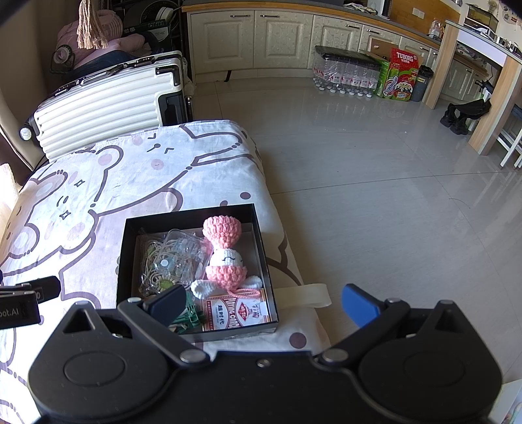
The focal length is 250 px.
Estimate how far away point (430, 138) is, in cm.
99.3
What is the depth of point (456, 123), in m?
1.115
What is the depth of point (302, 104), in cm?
103.9
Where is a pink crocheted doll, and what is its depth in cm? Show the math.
Position in the image: (225, 270)
Edge pixels: (224, 215), (226, 292)
Apparent size = √((226 - 224)² + (292 - 215)²) = 77 px
Actual size ≈ 9.8 cm
Distance from the camera = focal length · actual size / apparent size = 250 · 9.8 / 77 = 31.8 cm
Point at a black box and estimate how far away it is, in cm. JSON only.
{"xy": [249, 246], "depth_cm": 34.5}
